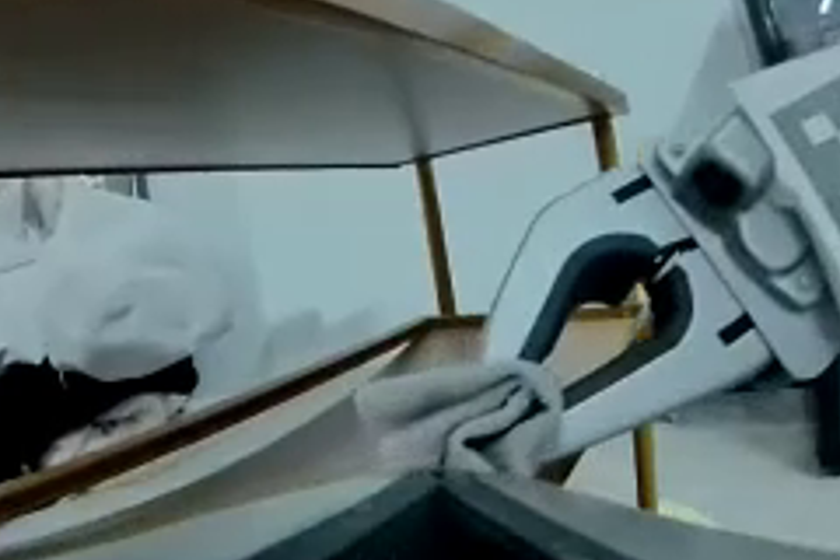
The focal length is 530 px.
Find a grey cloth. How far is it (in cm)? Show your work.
Position in the image: (463, 418)
Opposite edges: (365, 418), (558, 418)
Span in pixels = 558 − 365 = 193 px
True span ≈ 5.6 cm
Depth = focal length × true span ÷ span in pixels = 530 × 5.6 ÷ 193 = 15.4 cm
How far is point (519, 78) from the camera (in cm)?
28.9
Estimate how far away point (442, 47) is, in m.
0.208
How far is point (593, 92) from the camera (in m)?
0.409
